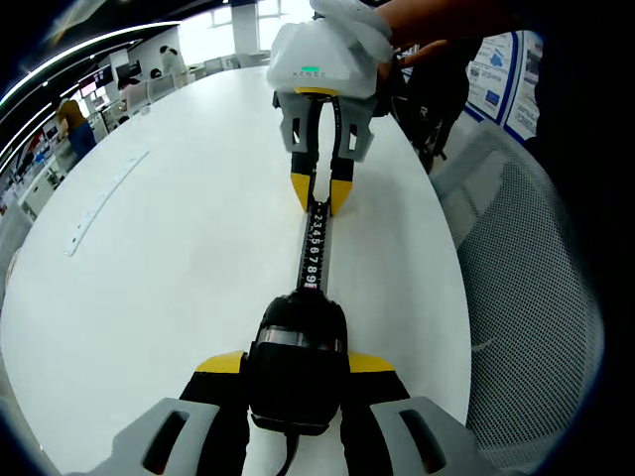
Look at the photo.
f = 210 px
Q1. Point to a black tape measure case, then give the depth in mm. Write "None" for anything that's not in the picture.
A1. <298, 357>, 77 millimetres

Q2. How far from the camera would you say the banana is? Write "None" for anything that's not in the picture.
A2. None

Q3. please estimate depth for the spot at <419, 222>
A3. 238 millimetres

